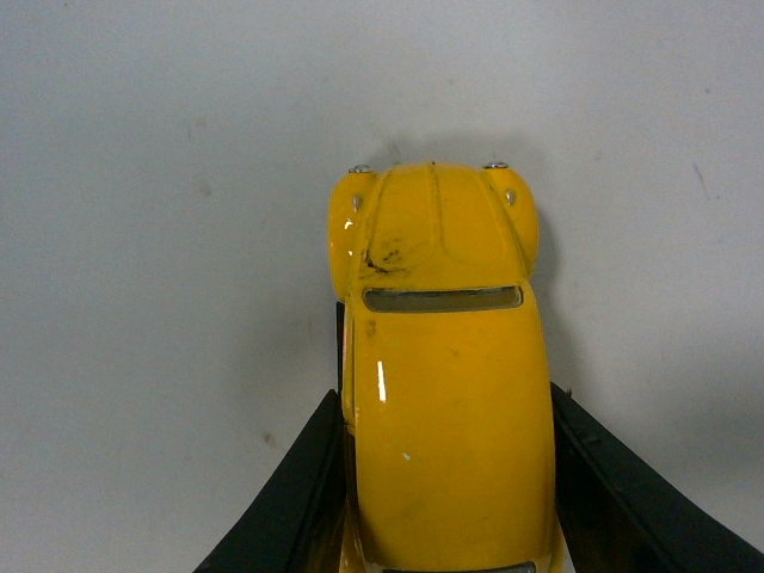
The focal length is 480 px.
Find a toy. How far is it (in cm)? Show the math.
Position in the image: (433, 241)
Edge pixels: (343, 372), (545, 365)
Size in the image = sqrt((545 - 343)**2 + (372 - 365)**2) = 202 px
Actual size ~ 3.7 cm
Depth = focal length * actual size / size in the image = 480 * 3.7 / 202 = 8.8 cm
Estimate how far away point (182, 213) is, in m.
0.123
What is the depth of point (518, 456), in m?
0.079
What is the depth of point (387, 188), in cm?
9.9
